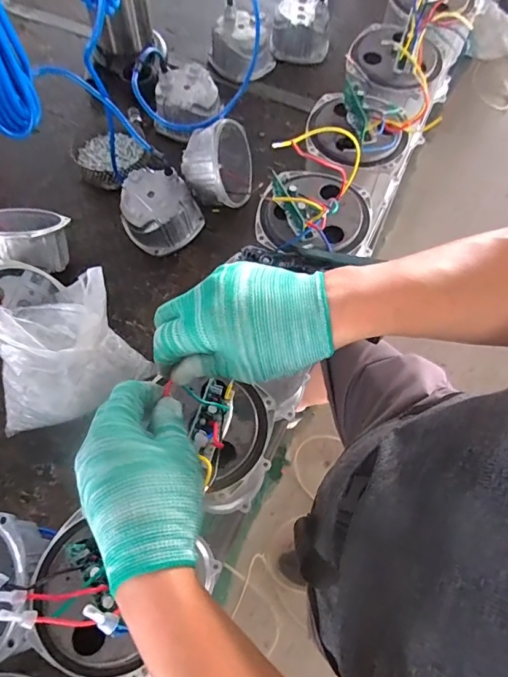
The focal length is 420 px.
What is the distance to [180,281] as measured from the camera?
0.787 m

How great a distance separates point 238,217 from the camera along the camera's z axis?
84.5 cm

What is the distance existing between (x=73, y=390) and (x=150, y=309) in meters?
0.223

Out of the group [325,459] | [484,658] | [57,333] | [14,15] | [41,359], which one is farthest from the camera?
[325,459]

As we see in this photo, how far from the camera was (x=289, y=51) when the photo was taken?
102.4 cm

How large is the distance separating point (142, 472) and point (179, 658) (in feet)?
0.341

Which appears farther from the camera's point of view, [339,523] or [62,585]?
[339,523]

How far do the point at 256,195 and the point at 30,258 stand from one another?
1.366 ft

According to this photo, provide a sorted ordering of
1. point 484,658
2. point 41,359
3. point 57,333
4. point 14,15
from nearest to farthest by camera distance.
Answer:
point 484,658, point 41,359, point 57,333, point 14,15

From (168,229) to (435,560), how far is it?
0.644m

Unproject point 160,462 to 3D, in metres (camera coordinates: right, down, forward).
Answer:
(-0.059, 0.080, 0.258)

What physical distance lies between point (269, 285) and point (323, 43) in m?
0.932

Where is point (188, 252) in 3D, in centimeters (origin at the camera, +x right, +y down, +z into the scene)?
(-11.9, -14.8, 80.7)

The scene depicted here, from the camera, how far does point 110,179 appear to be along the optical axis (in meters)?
0.833

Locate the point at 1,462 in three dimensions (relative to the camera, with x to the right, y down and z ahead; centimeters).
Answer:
(-37.8, 19.0, 61.7)

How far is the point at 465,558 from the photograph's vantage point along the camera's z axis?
0.738 feet

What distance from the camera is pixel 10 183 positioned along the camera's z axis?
0.905 metres

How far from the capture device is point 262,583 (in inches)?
47.59

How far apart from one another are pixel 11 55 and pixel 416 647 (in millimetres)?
619

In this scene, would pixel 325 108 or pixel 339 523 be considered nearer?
pixel 339 523

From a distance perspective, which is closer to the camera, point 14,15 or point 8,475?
point 8,475

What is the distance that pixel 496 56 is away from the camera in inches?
86.84

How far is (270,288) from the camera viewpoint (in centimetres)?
30.0
